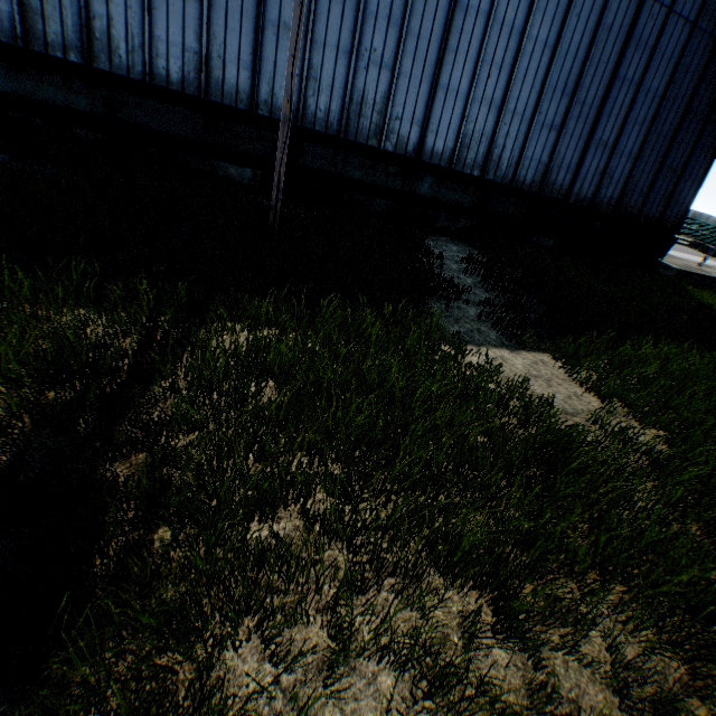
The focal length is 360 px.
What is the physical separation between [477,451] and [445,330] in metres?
3.56

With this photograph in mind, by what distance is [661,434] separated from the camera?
19.4ft

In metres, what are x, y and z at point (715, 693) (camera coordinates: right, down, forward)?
(2.86, 2.68, 2.87)

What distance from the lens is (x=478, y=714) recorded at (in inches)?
99.7

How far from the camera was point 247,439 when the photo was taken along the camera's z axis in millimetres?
3486

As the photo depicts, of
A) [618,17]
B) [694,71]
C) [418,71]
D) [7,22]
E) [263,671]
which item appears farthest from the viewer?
[694,71]

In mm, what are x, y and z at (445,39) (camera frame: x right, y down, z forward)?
(2881, -10440, 11742)

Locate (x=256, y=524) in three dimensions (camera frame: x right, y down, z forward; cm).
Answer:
(-91, 149, 321)

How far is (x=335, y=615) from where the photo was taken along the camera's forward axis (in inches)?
101

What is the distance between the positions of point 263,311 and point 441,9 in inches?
505

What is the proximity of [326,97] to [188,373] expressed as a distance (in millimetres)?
11365

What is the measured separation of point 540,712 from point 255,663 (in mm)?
1977

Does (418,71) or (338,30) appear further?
(418,71)

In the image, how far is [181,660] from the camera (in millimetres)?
2314

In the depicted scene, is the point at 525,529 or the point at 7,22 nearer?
the point at 525,529

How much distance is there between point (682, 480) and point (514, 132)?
13.8 meters

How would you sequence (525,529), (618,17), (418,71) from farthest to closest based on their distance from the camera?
(618,17)
(418,71)
(525,529)

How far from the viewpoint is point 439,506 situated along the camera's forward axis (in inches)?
145

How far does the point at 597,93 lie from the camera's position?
1394 cm

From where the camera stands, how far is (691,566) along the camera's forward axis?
3734 mm

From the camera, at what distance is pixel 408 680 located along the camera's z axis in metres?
2.58

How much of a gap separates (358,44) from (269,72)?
2977 mm

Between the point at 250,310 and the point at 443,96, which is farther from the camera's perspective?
the point at 443,96
